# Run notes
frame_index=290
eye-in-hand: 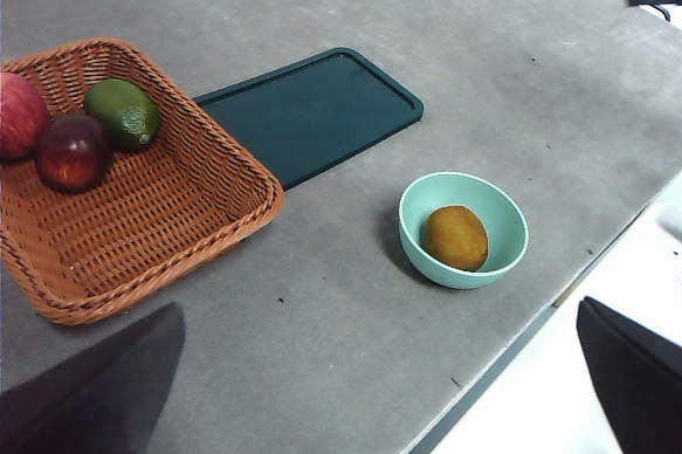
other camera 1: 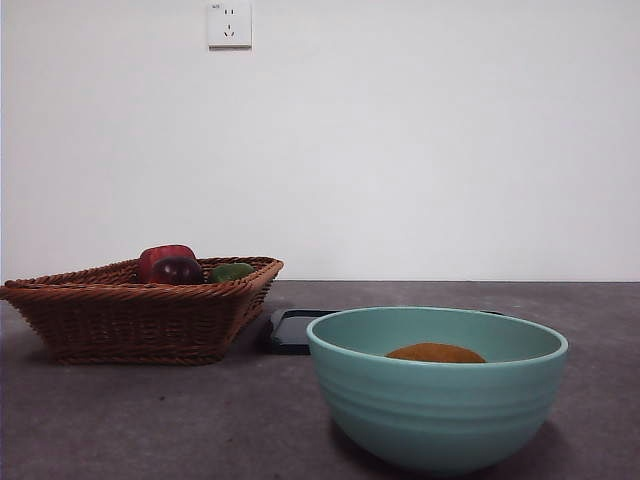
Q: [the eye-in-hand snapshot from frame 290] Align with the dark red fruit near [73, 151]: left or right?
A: Left.
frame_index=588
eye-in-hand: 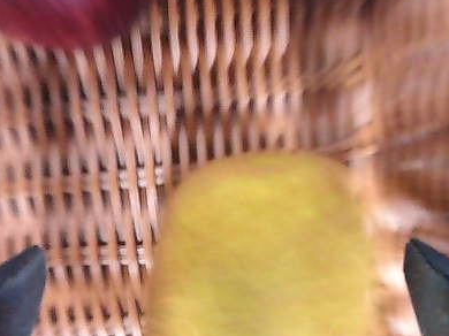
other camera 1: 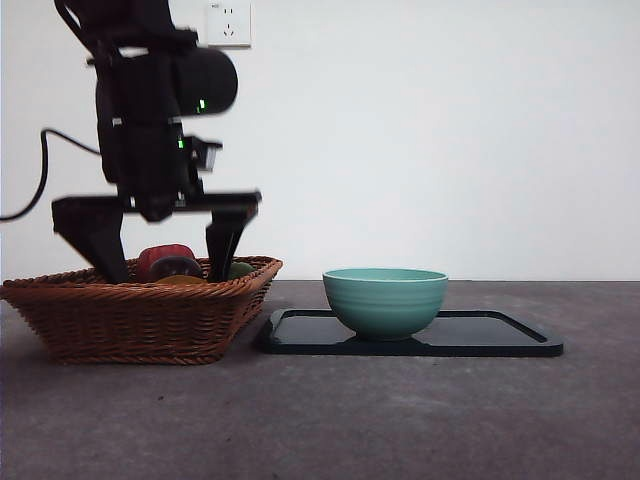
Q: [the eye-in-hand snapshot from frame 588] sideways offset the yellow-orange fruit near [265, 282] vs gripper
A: Right 7 mm.
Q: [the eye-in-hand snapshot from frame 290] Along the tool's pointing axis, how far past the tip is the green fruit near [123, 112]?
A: 371 mm.
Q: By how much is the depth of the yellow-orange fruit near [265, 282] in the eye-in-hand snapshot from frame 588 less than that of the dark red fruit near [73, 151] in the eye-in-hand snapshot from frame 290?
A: 334 mm.
